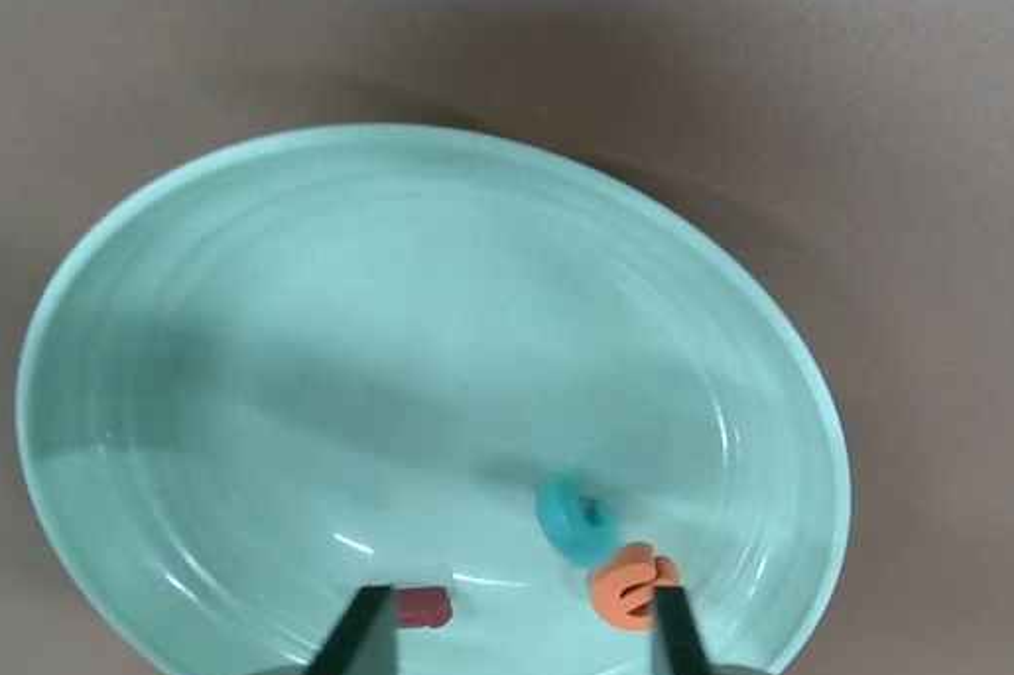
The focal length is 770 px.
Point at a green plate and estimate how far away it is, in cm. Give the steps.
Position in the image: (290, 349)
Edge pixels: (46, 290), (823, 610)
Size in the image = sqrt((823 - 46)^2 + (610 - 290)^2) = 840 px
True size ≈ 19.1 cm
Depth = focal length * true size / size in the image = 770 * 19.1 / 840 = 17.5 cm
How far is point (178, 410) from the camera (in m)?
0.20
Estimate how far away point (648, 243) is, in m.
0.16
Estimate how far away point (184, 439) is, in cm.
19.9
